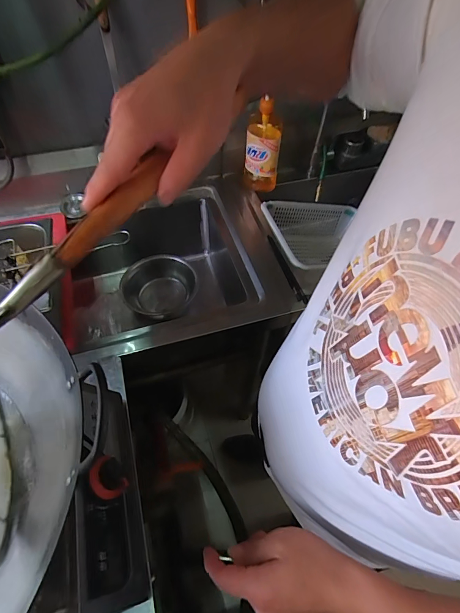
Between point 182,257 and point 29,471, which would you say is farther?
point 182,257

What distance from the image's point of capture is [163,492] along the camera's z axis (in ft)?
2.643

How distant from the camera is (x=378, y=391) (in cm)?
24.2

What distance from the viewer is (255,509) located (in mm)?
1214

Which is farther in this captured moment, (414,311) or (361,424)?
(361,424)

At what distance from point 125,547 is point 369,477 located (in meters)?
0.369

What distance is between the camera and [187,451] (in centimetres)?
89.8

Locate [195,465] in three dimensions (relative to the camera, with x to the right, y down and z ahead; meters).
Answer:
(-0.088, 0.406, 0.865)

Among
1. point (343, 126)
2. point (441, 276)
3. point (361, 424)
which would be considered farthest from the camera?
point (343, 126)

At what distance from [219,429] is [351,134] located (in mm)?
1196

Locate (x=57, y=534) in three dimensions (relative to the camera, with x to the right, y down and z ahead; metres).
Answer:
(-0.137, 0.180, 0.268)

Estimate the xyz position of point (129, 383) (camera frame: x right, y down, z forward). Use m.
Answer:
(-0.257, 0.199, 0.881)

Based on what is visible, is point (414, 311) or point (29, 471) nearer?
point (414, 311)

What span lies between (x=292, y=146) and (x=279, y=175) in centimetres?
9.2

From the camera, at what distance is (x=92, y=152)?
3.029ft

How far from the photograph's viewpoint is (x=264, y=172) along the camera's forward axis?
1033 millimetres

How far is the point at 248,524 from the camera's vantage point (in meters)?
1.179

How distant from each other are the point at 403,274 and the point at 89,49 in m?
0.699

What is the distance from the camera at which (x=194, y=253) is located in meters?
1.189

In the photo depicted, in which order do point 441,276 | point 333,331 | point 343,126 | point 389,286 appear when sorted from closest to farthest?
point 441,276 → point 389,286 → point 333,331 → point 343,126

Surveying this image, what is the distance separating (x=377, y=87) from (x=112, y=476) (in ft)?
1.787

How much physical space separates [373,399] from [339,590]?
0.624 feet

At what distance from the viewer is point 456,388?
0.188 meters
